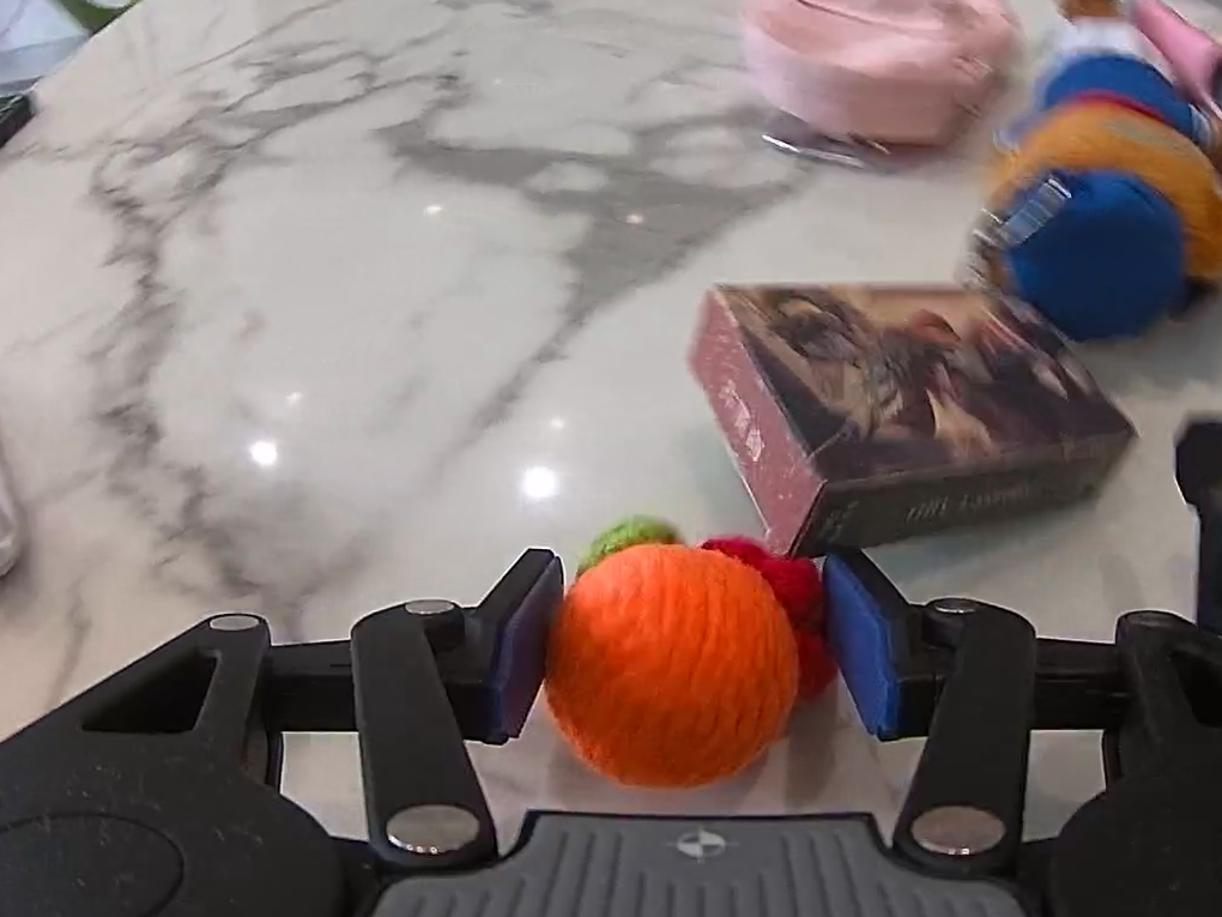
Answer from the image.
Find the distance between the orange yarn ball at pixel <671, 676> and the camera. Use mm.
Estimated at 117 mm.
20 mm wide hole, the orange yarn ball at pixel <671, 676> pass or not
Nope.
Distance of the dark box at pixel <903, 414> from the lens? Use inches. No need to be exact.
It's roughly 7 in from the lens.
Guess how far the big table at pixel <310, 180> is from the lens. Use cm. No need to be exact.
I'd estimate 31 cm.
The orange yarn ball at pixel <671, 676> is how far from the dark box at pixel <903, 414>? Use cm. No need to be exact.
Just about 8 cm.
